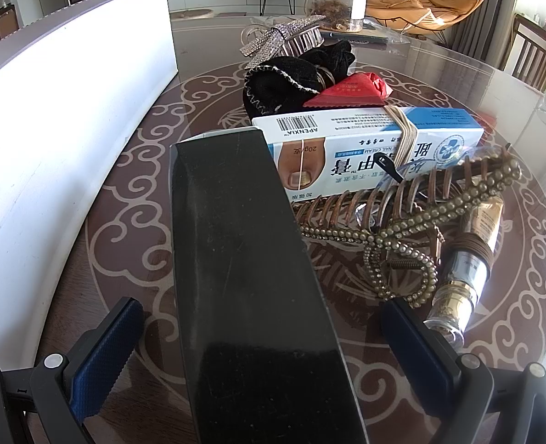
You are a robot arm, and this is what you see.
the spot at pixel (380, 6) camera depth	1.309 m
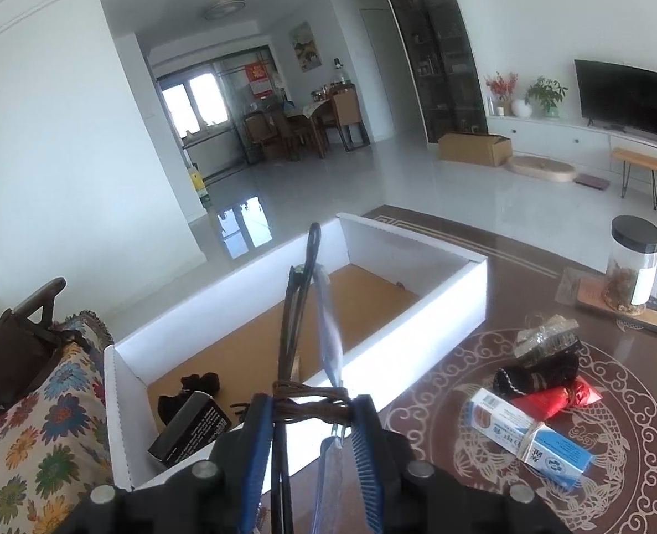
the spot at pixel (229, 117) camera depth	5.378 m
